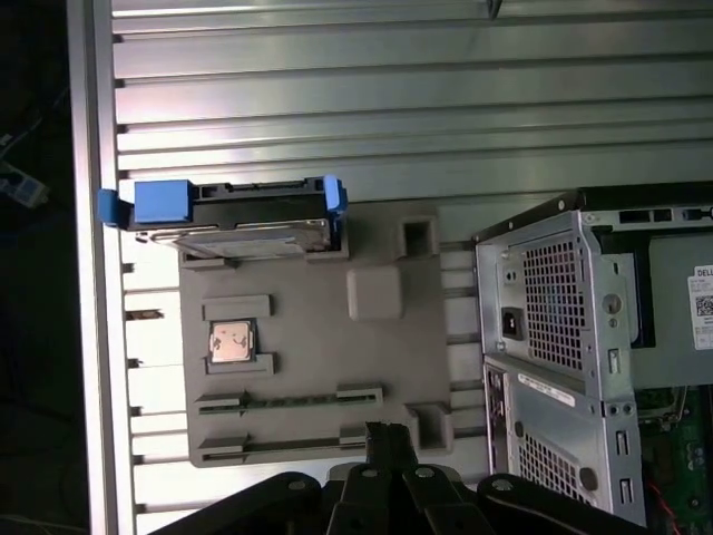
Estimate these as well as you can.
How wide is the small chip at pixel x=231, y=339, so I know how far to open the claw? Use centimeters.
3.5 cm
